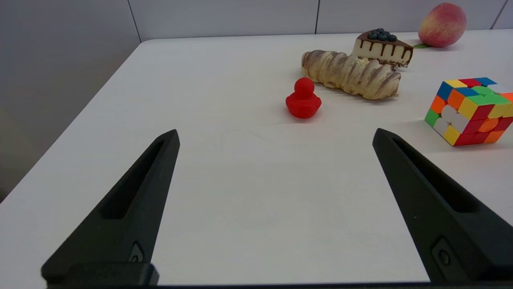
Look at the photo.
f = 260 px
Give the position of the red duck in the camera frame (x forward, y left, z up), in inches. (13.0, -2.2, 2.3)
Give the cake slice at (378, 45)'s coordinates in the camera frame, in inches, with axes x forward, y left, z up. (16.9, -7.8, 6.7)
